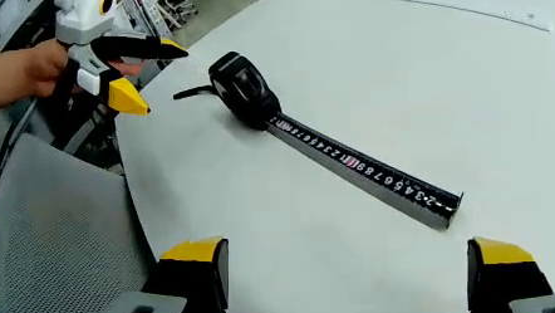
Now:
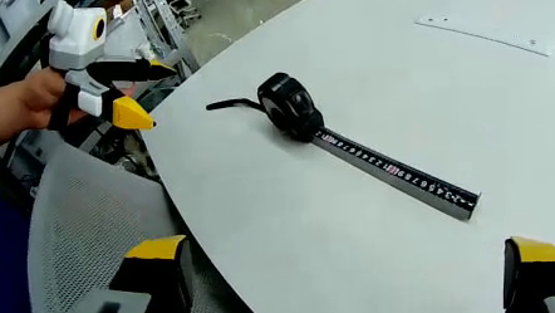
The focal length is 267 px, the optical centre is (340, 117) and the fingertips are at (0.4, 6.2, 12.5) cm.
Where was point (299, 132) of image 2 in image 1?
[253, 118]
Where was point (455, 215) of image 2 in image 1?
[430, 223]
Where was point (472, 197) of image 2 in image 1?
[452, 200]
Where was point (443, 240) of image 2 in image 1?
[415, 249]
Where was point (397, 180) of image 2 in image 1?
[358, 176]
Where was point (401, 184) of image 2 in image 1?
[361, 180]
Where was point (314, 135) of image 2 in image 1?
[269, 121]
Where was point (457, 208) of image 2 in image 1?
[432, 214]
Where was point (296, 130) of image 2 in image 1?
[250, 115]
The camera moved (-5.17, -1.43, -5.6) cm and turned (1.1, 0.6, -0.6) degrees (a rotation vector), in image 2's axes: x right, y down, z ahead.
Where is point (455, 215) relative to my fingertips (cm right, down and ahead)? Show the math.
Match in image 1: (430, 223)
Lens distortion: too large to triangulate
Depth by eye ≈ 24.7 cm
Right of the camera ≈ 12.0 cm
Down from the camera ≈ 10.1 cm
From the fingertips = (right, down, depth) - fingertips = (12.0, 10.1, 24.7) - (0.4, 6.2, 12.5) = (11.6, 3.9, 12.2) cm
Would closing now pinch that exact spot? no
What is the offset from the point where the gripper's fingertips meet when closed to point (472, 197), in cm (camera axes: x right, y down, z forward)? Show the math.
Match in image 1: (452, 200)
Lens distortion: too large to triangulate
Depth by eye ≈ 24.1 cm
Right of the camera ≈ 13.6 cm
Down from the camera ≈ 8.2 cm
From the fingertips = (right, down, depth) - fingertips = (13.6, 8.2, 24.1) - (0.4, 6.2, 12.5) = (13.2, 2.0, 11.6) cm
Would closing now pinch that exact spot? no
